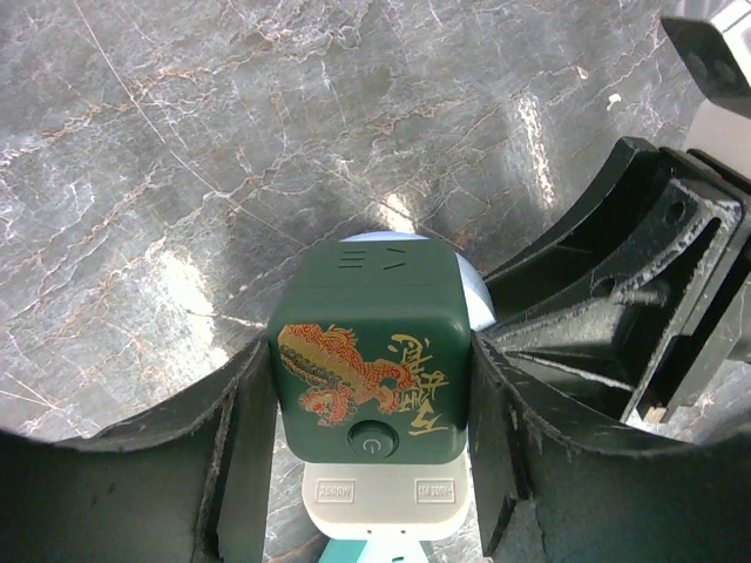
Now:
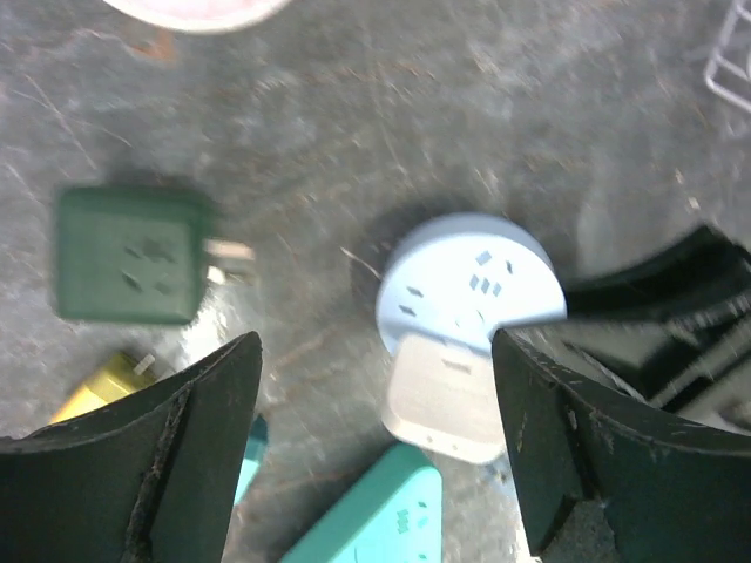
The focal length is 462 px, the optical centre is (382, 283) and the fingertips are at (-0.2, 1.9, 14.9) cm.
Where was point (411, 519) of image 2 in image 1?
out of view
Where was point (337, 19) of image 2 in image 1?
[56, 47]
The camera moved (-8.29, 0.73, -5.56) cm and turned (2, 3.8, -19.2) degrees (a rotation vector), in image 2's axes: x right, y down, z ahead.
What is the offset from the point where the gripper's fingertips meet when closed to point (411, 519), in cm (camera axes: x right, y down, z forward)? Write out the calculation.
In image 1: out of view, so can't triangulate
Depth ≈ 28.9 cm
Right of the camera = (x − centre x) × depth ÷ focal length = (411 − 382) × 28.9 ÷ 462 = 1.8 cm
Down from the camera = (y − centre y) × depth ÷ focal length = (519 − 283) × 28.9 ÷ 462 = 14.8 cm
Offset = (right, down, depth) − fingertips = (1.8, 14.8, 28.9) − (-0.2, 1.9, 14.9) = (2.0, 12.9, 14.0) cm
If I closed now, would that point be between the fingertips? no
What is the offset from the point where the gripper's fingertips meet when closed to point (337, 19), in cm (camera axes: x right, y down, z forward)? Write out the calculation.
In image 1: (56, 47)
Lens distortion: small
Without the rotation = (56, 47) rotated by (-2, -3.8, 19.2) degrees = (114, -44)
Disparity in x = 114 − 337 = -223 px
Pixels from centre = 114 − 382 = -268 px
Depth = (focal length × move right − pixels from centre × move ahead) ÷ disparity = (462 × (-8.29) − (-268) × (-5.56)) ÷ (-223) = (-3829.98 − 1490.08) ÷ (-223) = -5320.06 ÷ (-223) = 23.9 cm
Right of the camera = (x − centre x) × depth ÷ focal length = (337 − 382) × 23.9 ÷ 462 = -2.3 cm
Down from the camera = (y − centre y) × depth ÷ focal length = (19 − 283) × 23.9 ÷ 462 = -13.7 cm
Offset = (right, down, depth) − fingertips = (-2.3, -13.7, 23.9) − (-0.2, 1.9, 14.9) = (-2.1, -15.6, 9.0) cm
If I closed now, would that point be between the fingertips? no
